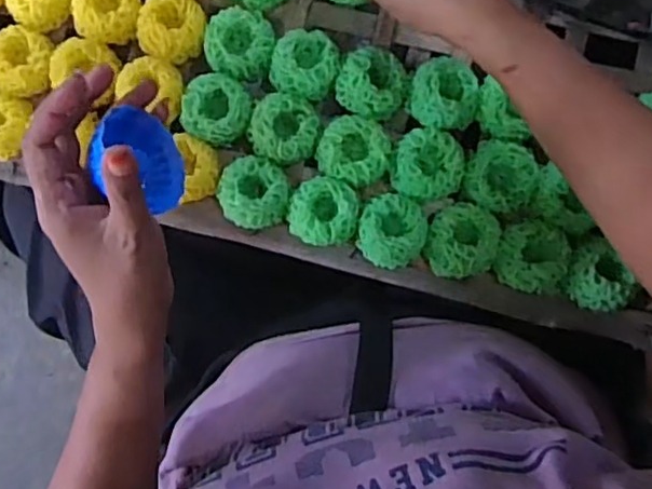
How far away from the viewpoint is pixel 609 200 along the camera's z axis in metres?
0.427

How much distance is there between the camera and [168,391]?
55.8 cm

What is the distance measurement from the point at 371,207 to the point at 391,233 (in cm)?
2.5

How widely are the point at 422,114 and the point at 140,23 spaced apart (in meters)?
0.218

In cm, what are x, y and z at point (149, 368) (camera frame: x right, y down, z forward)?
(-10.2, 7.1, 38.8)

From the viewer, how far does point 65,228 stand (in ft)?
1.132

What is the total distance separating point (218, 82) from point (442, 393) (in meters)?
0.266

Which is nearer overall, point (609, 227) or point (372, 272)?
point (609, 227)

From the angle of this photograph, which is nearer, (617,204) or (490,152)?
(617,204)

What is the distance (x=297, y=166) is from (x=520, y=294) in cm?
18.7

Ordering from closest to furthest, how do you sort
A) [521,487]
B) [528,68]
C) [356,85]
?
[521,487]
[528,68]
[356,85]

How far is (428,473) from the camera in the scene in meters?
0.331

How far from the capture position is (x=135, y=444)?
397 mm

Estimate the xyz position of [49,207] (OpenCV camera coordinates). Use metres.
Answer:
(-0.143, -0.019, 0.344)

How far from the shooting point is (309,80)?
49.6cm

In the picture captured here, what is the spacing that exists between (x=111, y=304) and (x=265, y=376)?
16.1 cm

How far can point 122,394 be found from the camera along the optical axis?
1.247ft

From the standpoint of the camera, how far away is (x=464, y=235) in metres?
0.503

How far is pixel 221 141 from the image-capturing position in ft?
1.640

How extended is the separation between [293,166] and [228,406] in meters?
0.184

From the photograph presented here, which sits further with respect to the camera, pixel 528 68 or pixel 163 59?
pixel 163 59

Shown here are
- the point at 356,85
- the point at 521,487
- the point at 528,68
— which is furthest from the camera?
the point at 356,85

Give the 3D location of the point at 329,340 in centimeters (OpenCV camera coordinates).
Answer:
(0.2, 6.8, 49.0)
